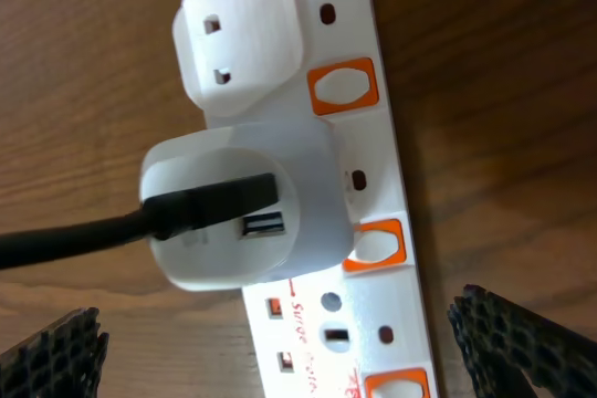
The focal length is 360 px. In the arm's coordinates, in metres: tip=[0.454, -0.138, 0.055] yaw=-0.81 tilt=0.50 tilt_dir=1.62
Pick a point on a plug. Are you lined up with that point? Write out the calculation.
Plug: pixel (238, 37)
Going straight down, the gripper lands at: (303, 283)
Gap right in the picture ≈ -0.023 m
Gap up in the picture ≈ 0.085 m
Picture right, in the arm's axes = (cos(yaw), sin(yaw)) = (cos(-0.81), sin(-0.81)) = (0.689, -0.724)
Picture up, in the arm's axes = (-sin(yaw), cos(yaw)) = (0.724, 0.689)
Move = gap right · picture right + gap up · picture up = -0.023 · (0.689, -0.724) + 0.085 · (0.724, 0.689) = (0.046, 0.075) m
New position = tip + move = (0.454, -0.138) + (0.046, 0.075) = (0.500, -0.063) m
Distance to move = √(0.046² + 0.075²) = 0.088 m
Lined up (within 0.02 m)? 0.088 ≥ 0.02, so no
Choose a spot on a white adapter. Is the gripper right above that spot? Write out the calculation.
White adapter: pixel (274, 244)
Going straight down, the gripper lands at: (303, 283)
Gap right in the picture ≈ 0.002 m
Gap up in the picture ≈ 0.022 m
Picture right, in the arm's axes = (cos(yaw), sin(yaw)) = (cos(-0.81), sin(-0.81)) = (0.689, -0.724)
Picture up, in the arm's axes = (-sin(yaw), cos(yaw)) = (0.724, 0.689)
Move = gap right · picture right + gap up · picture up = 0.002 · (0.689, -0.724) + 0.022 · (0.724, 0.689) = (0.017, 0.014) m
New position = tip + move = (0.454, -0.138) + (0.017, 0.014) = (0.471, -0.124) m
Distance to move = √(0.017² + 0.014²) = 0.022 m
Lined up (within 0.02 m)? 0.022 ≥ 0.02, so no
